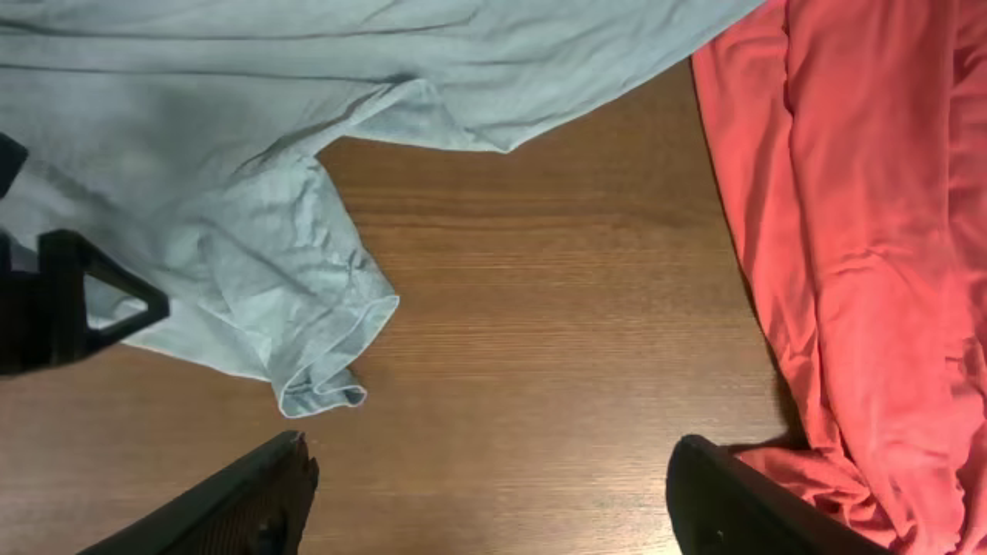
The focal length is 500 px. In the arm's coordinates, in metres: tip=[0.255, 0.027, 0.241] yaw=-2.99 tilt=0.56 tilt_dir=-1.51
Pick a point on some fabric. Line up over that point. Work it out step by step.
Fabric: at (841, 84)
Where the gripper would land: (468, 374)
Gap right in the picture ≈ 0.269 m
Gap up in the picture ≈ 0.212 m
Picture right, in the arm's axes = (cos(yaw), sin(yaw)) = (cos(-2.99), sin(-2.99)) = (-0.989, -0.151)
Picture up, in the arm's axes = (-sin(yaw), cos(yaw)) = (0.151, -0.989)
Move = gap right · picture right + gap up · picture up = 0.269 · (-0.989, -0.151) + 0.212 · (0.151, -0.989) = (-0.234, -0.250) m
Target = tip + move = (0.255, 0.027) + (-0.234, -0.250) = (0.021, -0.223) m
Distance to move = √((-0.234)² + (-0.250)²) = 0.342 m
Already lined up (within 0.02 m)? 0.342 ≥ 0.02, so no
